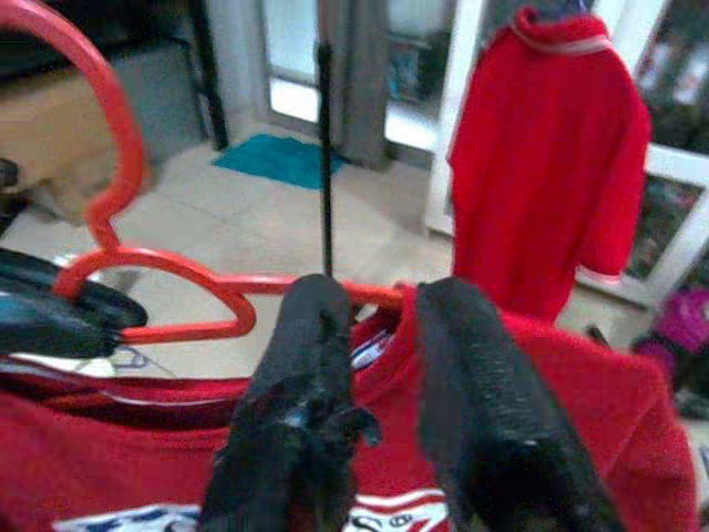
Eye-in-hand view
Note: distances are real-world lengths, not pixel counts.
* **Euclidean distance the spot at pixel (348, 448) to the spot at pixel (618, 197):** 48 cm.
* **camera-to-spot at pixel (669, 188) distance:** 95 cm.
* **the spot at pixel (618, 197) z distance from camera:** 45 cm.
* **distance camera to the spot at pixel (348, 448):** 6 cm.
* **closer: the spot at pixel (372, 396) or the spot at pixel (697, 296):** The spot at pixel (372, 396).
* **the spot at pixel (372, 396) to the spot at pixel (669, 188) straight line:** 107 cm.
